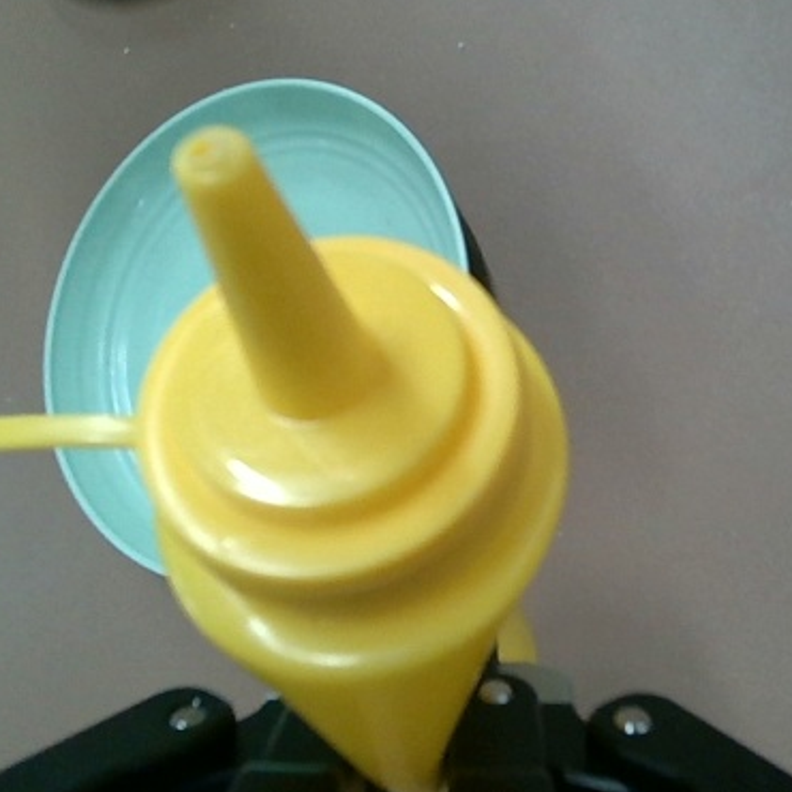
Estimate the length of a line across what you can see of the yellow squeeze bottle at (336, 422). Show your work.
Actual size ≈ 4.6 cm
Edges: (205, 632), (438, 260)
Apparent size = √((438 - 205)² + (632 - 260)²) = 439 px
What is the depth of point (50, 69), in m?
0.429
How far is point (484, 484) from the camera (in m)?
0.080
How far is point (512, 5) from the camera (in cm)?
33.1
